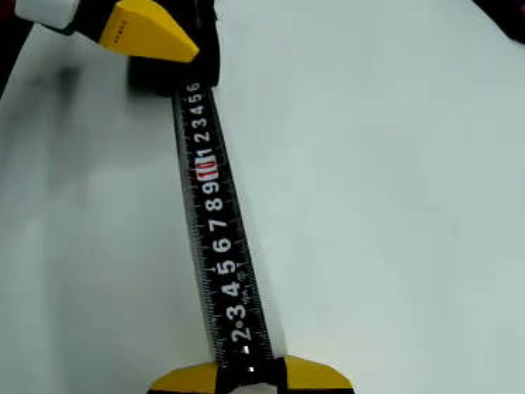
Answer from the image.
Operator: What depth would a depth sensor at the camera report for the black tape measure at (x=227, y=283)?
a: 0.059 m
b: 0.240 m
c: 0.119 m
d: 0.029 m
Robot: c
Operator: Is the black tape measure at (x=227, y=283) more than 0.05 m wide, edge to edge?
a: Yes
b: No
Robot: b
